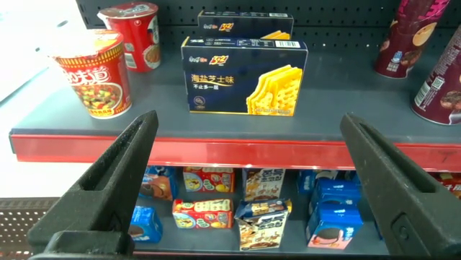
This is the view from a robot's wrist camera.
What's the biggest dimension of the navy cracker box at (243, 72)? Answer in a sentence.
The overall length of the navy cracker box at (243, 72) works out to 15.2 centimetres.

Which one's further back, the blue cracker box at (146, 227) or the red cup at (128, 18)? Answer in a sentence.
Between the blue cracker box at (146, 227) and the red cup at (128, 18), the greater distance from the camera belongs to the blue cracker box.

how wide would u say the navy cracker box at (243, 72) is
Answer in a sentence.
The navy cracker box at (243, 72) is approximately 10.1 centimetres in width.

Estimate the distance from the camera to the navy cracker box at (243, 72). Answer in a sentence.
Seen from the camera, the navy cracker box at (243, 72) lies at a depth of 30.0 centimetres.

